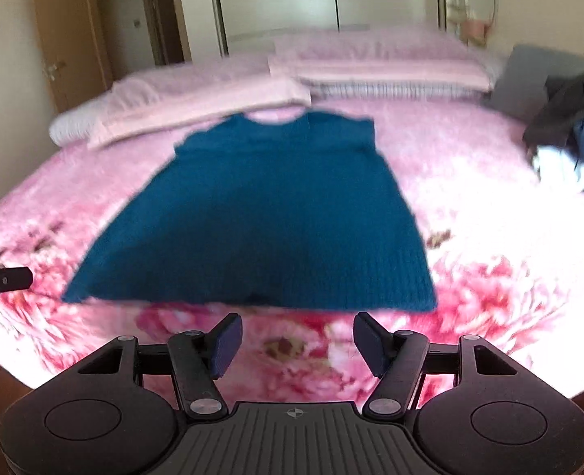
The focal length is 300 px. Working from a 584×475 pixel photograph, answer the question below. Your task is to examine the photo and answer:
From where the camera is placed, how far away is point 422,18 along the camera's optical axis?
179.7 cm

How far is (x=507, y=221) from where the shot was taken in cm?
35.2

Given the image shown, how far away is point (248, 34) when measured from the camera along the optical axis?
1980 mm

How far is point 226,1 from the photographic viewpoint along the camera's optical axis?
1.80m

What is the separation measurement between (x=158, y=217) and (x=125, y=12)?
12.431 feet

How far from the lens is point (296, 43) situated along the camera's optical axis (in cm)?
91.2

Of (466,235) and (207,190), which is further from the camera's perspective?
(207,190)

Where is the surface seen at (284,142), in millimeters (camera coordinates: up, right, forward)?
(190, -16, 595)

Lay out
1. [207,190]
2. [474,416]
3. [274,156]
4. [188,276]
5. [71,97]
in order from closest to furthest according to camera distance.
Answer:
[474,416], [188,276], [207,190], [274,156], [71,97]

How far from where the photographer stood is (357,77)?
2.816 feet

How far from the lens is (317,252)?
33.6 cm

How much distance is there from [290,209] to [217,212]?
0.344 feet

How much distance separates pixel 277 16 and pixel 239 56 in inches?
54.75

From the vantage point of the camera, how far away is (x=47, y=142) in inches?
62.55

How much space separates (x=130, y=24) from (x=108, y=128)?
10.128 feet

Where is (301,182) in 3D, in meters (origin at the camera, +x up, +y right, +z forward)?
(0.085, 0.015, 0.465)

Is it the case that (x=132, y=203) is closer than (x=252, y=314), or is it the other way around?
(x=252, y=314)

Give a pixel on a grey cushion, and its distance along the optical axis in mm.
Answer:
(528, 78), 661 mm
